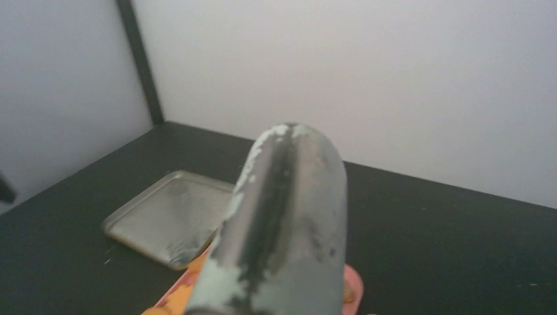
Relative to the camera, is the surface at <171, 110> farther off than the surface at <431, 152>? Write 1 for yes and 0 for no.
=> 1
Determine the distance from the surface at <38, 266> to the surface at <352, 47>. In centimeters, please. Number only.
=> 62.2
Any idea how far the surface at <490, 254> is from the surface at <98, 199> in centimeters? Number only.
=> 66.8
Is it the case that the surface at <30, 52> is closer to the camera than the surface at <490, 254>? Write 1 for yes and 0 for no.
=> 0
